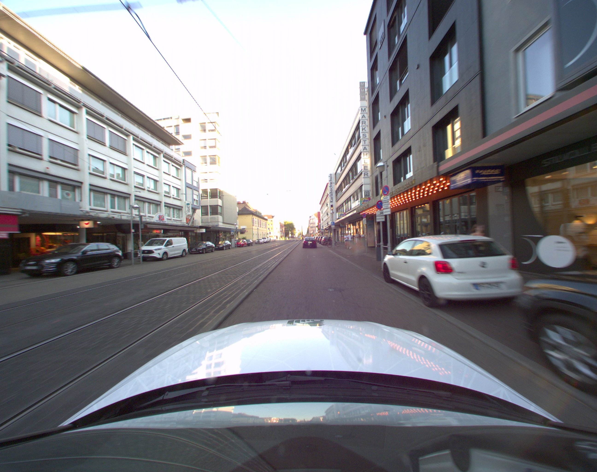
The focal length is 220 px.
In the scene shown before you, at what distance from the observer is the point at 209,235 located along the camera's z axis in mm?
45947

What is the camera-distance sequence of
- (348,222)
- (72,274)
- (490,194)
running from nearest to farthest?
1. (490,194)
2. (72,274)
3. (348,222)

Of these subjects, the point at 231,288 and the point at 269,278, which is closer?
the point at 231,288

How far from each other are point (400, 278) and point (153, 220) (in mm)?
26798

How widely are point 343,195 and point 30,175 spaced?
34363 mm

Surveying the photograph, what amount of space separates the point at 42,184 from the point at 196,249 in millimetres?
13349

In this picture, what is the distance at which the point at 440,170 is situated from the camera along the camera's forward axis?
312 inches

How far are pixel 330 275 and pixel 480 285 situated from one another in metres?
5.08

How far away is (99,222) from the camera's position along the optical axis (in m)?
18.0

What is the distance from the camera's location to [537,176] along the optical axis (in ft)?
23.0

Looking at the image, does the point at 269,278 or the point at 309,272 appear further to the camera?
the point at 309,272

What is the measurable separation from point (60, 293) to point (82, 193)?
14487 mm

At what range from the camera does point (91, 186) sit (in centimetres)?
1759

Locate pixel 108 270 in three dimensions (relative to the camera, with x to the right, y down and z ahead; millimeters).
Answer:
(-11882, 2137, 13658)

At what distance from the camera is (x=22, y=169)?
13.4m

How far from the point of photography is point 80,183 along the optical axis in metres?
16.6

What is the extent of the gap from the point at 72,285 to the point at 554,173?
1699cm

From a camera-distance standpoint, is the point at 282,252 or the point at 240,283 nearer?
the point at 240,283

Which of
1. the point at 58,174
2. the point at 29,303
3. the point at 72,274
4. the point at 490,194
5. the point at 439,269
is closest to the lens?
the point at 439,269

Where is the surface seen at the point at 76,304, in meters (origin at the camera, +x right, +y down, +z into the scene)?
(-5.49, 1.68, 5.42)

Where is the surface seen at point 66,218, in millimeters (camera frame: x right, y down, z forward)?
(-15599, -1063, 14729)

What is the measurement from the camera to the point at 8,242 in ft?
40.1

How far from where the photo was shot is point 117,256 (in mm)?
14784
